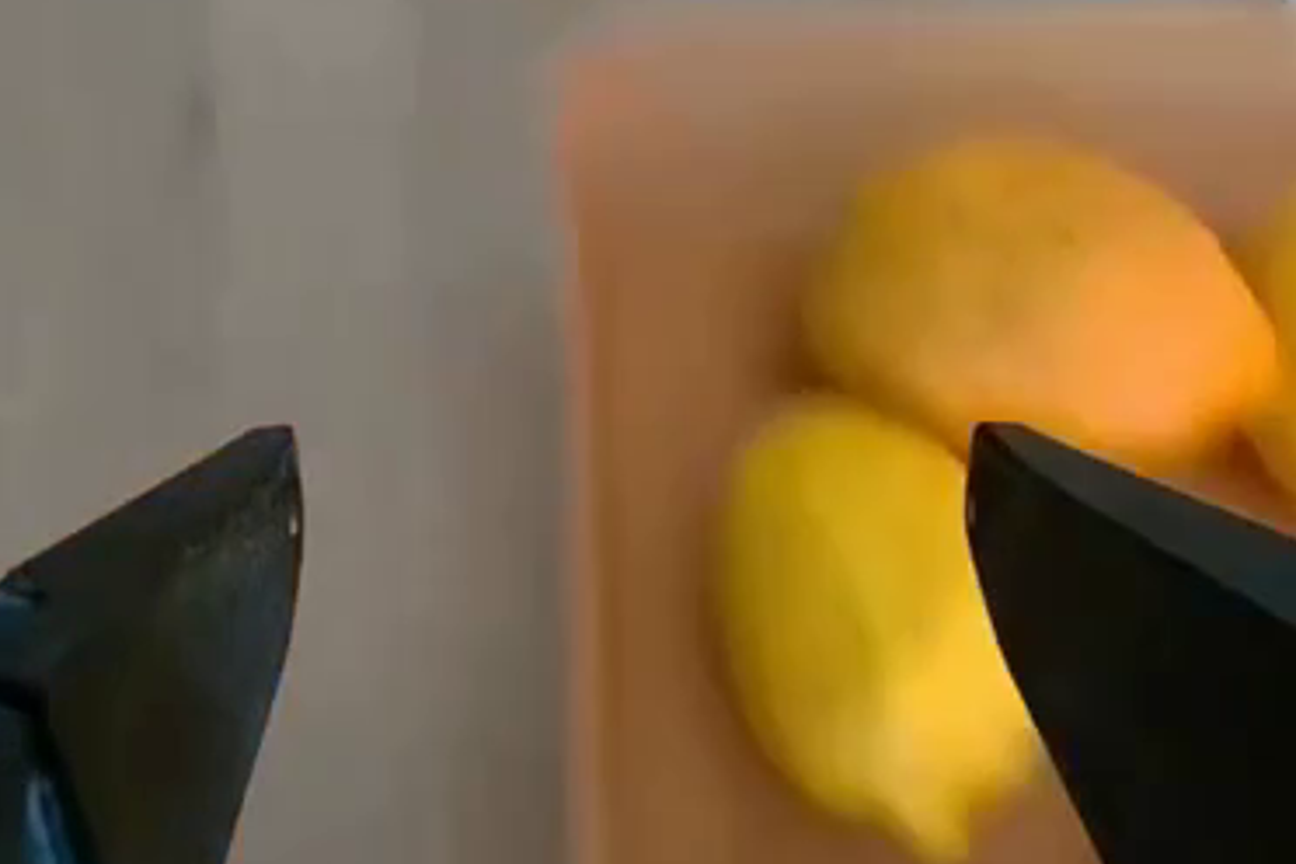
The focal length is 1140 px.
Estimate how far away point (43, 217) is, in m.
0.26
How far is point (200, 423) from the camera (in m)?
0.24
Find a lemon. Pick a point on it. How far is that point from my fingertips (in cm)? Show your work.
Where the fingertips would meet: pixel (633, 488), depth: about 10.9 cm
Lemon: pixel (883, 708), depth: about 16.6 cm
Ahead = object depth - fingertip depth = 16.6 - 10.9 = 5.7 cm
Right of the fingertips: about 4.2 cm
Down from the fingertips: about 4.2 cm
Total distance = sqrt(ahead^2 + right^2 + down^2) = sqrt(5.7^2 + 4.2^2 + 4.2^2) = 8.2 cm
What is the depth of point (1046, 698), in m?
0.09
